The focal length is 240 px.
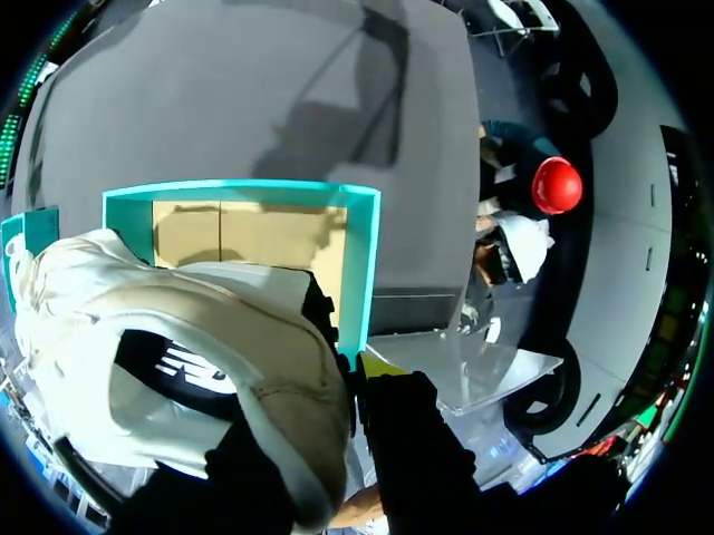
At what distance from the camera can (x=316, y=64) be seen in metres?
0.311

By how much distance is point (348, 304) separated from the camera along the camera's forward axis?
36.4 centimetres

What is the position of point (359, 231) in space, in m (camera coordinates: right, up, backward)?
(0.016, 0.045, -0.314)

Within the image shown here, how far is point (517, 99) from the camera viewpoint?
1159mm

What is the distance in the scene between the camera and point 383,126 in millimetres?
365

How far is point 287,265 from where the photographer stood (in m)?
0.387

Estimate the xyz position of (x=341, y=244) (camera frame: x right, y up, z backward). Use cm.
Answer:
(-1.0, 3.5, -39.8)

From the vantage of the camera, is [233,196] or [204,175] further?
[204,175]

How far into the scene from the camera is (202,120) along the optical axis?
29.8 centimetres

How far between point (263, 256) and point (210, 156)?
0.202m

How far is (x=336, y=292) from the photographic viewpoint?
417 mm

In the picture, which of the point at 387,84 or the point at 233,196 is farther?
the point at 387,84

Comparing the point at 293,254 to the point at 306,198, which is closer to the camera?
the point at 306,198

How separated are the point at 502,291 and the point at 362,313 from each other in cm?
161.8

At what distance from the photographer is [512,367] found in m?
0.223

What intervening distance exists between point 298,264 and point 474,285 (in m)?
0.636

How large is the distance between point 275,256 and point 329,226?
0.103 meters

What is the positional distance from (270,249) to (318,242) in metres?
0.080

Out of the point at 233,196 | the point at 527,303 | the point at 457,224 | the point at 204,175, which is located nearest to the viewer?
the point at 233,196

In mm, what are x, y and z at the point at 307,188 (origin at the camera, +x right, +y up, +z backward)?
(-42, 80, -237)

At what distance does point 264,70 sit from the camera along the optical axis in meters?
0.297

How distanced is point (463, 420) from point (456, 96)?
2.214m

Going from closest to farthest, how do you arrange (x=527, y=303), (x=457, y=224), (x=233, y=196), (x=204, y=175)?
1. (x=233, y=196)
2. (x=204, y=175)
3. (x=457, y=224)
4. (x=527, y=303)
